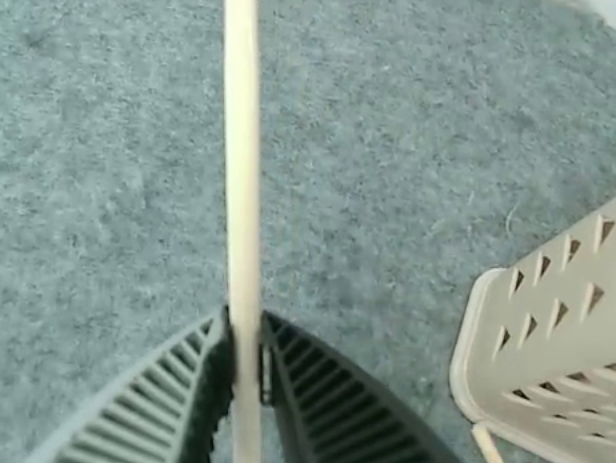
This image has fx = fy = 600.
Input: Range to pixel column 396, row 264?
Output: Somewhere near 0.255 metres.
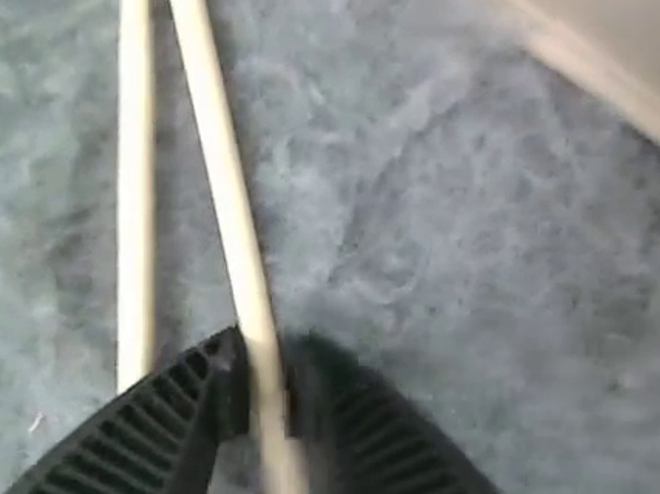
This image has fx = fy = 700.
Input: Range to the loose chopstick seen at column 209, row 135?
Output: Somewhere near 0.115 metres.
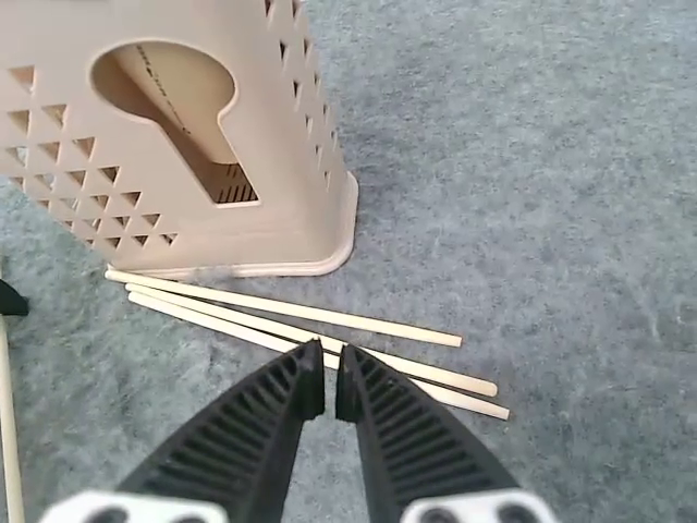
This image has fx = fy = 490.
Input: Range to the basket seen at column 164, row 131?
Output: Somewhere near 0.184 metres.
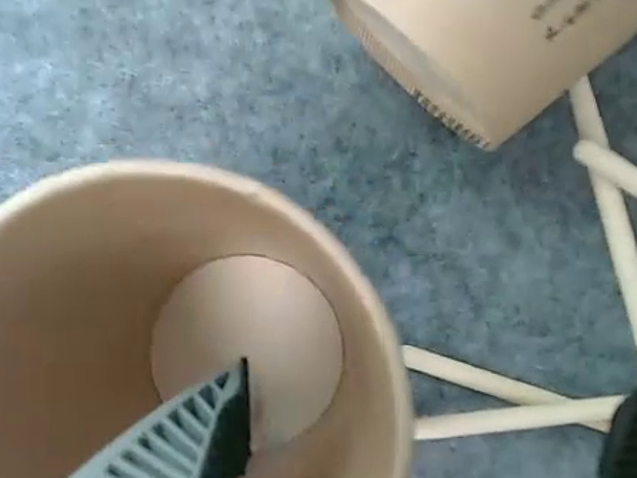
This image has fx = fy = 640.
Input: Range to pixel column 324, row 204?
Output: Somewhere near 0.174 metres.
